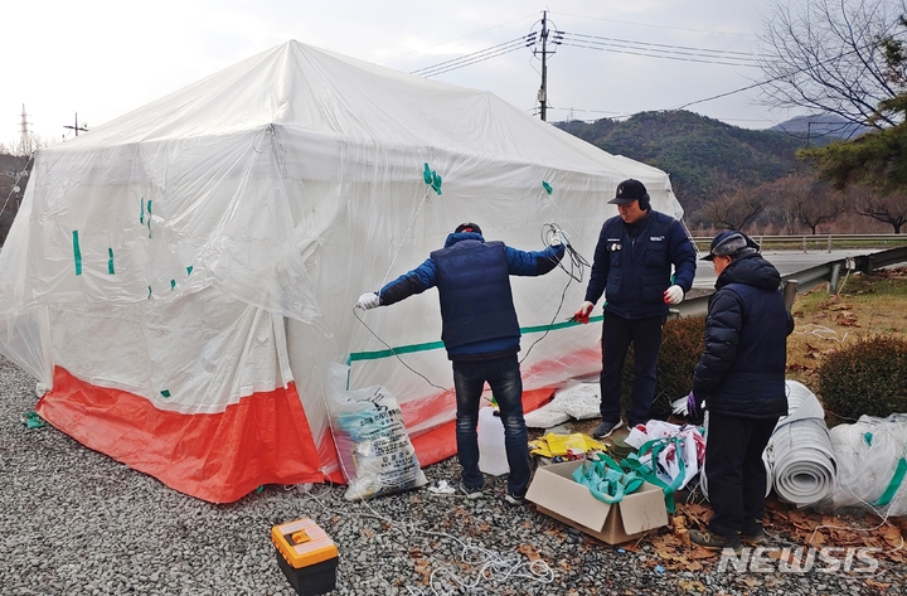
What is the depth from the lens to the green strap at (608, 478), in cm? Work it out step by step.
Edge pixels: (582, 462), (631, 493)
True size parallel to the image plane ≈ 31.9 cm
Size in the image = √((631 - 582)² + (493 - 462)²) = 58 px
Focal length ≈ 630 px
Depth = focal length × true size / size in the image = 630 × 31.9 / 58 = 346.5 cm
